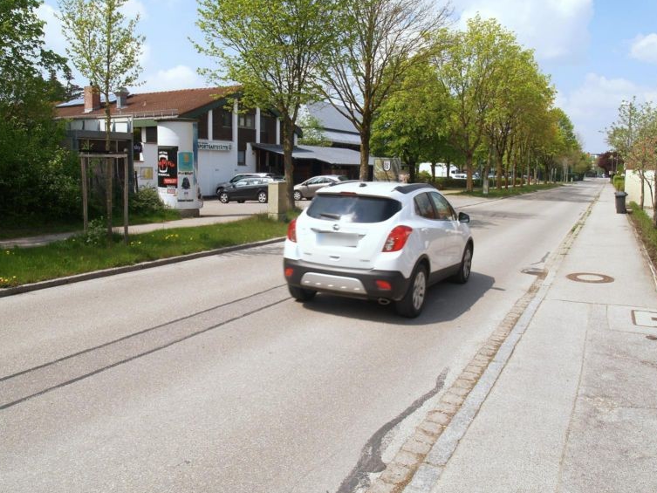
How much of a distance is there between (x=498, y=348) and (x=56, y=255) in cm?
801

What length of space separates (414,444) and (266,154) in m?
40.2

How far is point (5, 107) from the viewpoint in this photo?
19688 mm

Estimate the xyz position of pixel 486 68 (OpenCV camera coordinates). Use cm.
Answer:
(1084, -1222, 4019)

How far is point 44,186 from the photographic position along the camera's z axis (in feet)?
50.8

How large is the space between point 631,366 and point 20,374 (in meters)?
5.76

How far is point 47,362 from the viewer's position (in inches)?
215

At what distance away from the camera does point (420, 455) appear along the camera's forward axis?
392cm

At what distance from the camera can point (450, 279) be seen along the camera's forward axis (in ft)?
32.7

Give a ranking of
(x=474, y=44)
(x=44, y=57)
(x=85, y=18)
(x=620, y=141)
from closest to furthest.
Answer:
1. (x=85, y=18)
2. (x=620, y=141)
3. (x=44, y=57)
4. (x=474, y=44)

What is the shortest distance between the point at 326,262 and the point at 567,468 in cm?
408

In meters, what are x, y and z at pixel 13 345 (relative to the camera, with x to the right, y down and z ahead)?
(-3.24, 1.01, 5.97)

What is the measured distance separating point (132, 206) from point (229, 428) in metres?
15.7

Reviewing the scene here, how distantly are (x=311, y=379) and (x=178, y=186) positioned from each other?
1577 cm

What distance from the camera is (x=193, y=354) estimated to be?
5780mm

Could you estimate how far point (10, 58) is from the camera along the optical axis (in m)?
22.3

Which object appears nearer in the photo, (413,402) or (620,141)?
(413,402)

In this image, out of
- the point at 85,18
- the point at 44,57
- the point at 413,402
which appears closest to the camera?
the point at 413,402

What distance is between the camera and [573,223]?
2397cm

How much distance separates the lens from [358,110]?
84.7 feet

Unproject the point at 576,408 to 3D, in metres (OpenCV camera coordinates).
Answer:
(1.99, 1.30, 4.71)

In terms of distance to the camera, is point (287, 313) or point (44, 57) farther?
point (44, 57)

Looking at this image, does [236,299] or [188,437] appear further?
[236,299]
